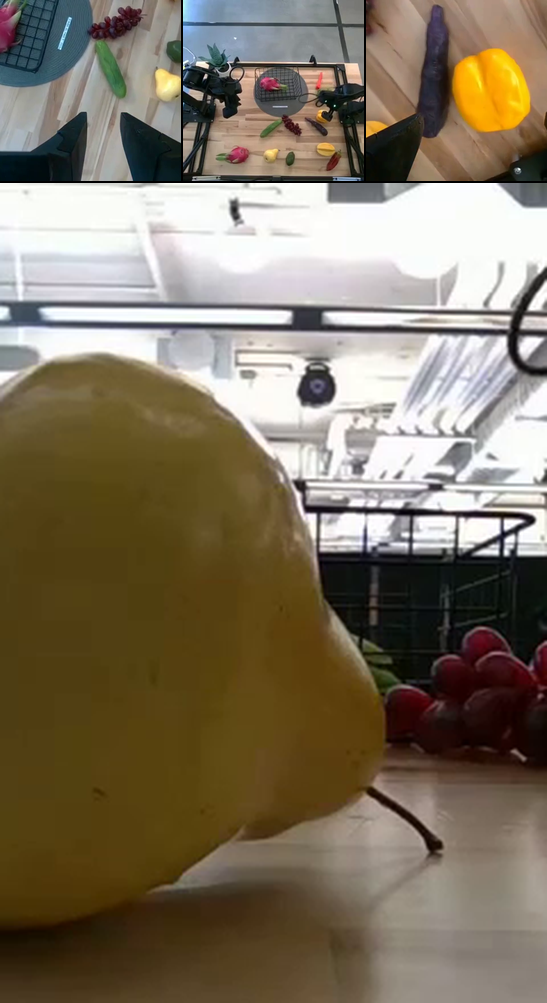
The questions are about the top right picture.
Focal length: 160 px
Operator: What is the fingertip distance to the yellow pepper at x=491, y=90? (in metres) Return JSON.
Robot: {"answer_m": 0.042}
